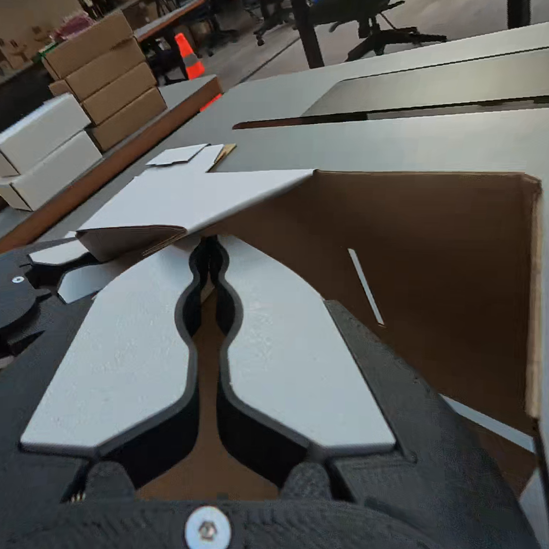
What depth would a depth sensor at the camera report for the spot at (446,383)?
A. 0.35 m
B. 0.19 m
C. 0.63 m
B.
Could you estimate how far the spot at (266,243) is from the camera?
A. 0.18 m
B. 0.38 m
A.
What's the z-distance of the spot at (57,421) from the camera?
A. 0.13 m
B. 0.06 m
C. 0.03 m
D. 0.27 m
B.
